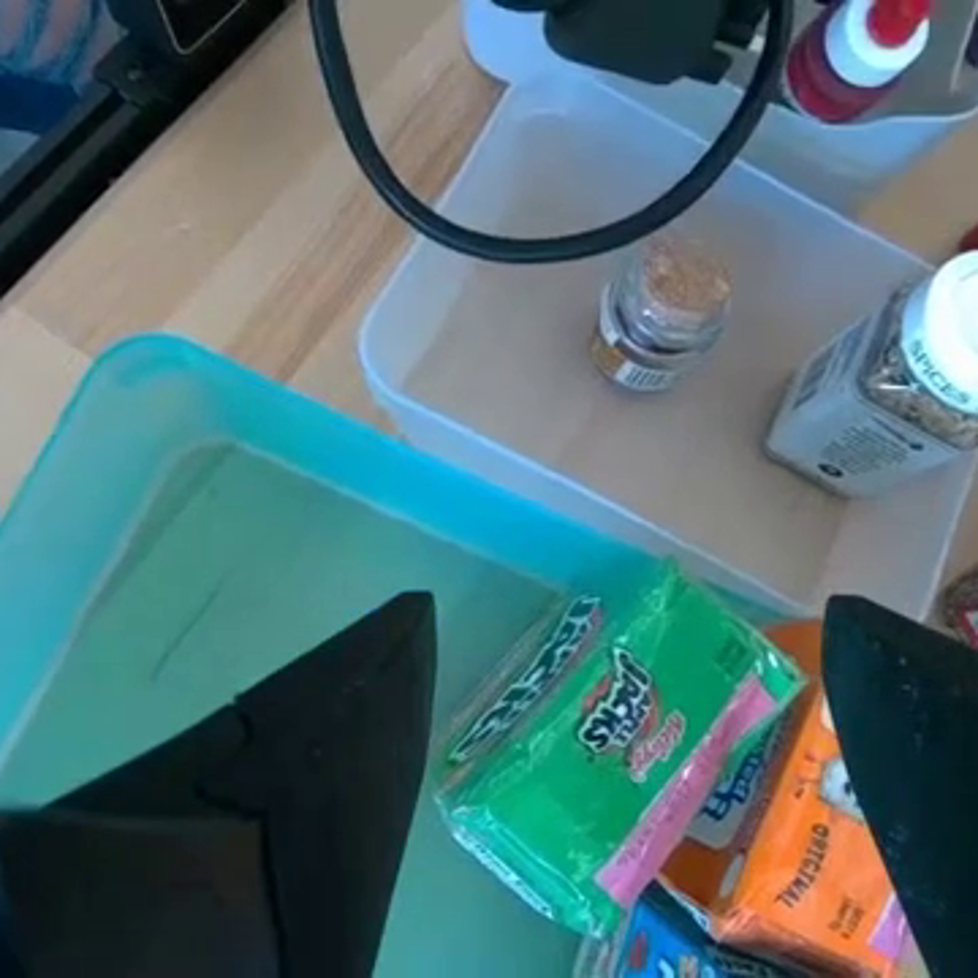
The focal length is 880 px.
### If the image were mistakenly rotated a full 360 degrees, which side of centre would the orange carton at pixel (781, 843) land on, right or left?
right

### If you stood opposite the camera facing the lens, which side is the white-capped jar at pixel (927, 368) on, right or left?
left

